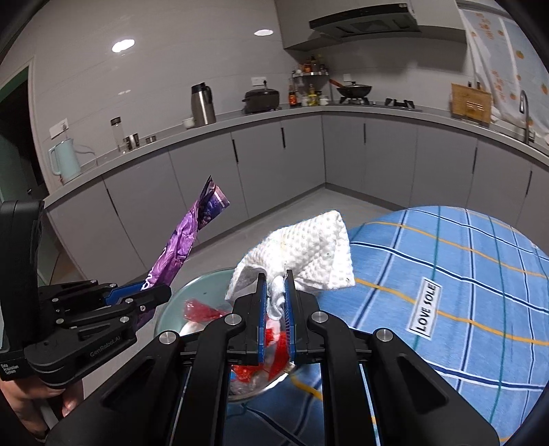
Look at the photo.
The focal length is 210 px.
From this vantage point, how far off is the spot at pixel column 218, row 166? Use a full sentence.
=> From the viewpoint of this photo, the spot at pixel column 218, row 166 is 48.2 in away.
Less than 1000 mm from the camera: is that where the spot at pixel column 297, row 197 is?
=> No.
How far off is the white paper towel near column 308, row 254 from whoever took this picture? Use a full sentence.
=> The z-distance from the camera to the white paper towel near column 308, row 254 is 4.9 in.
